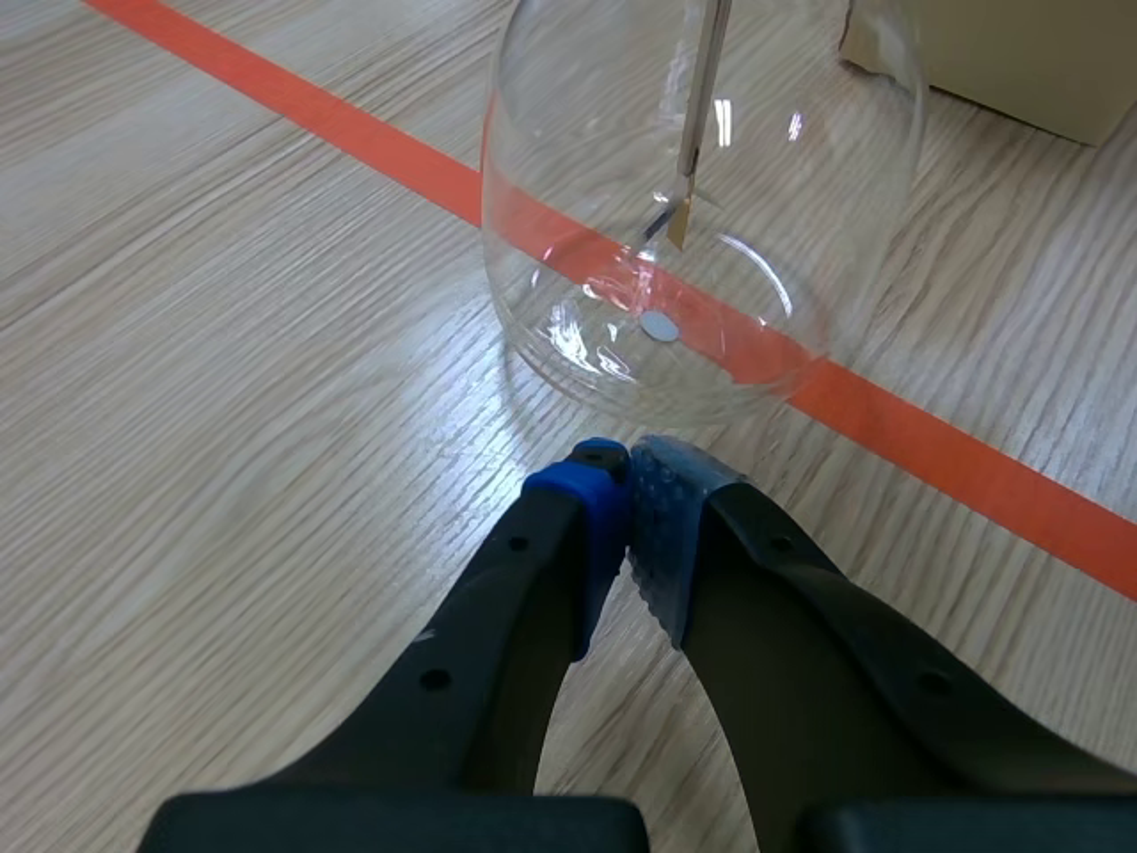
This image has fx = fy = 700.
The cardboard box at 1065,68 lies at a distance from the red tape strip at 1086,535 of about 16.6 cm.
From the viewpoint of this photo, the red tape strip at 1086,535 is 16.2 cm away.
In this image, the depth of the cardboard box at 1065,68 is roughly 22.9 cm.
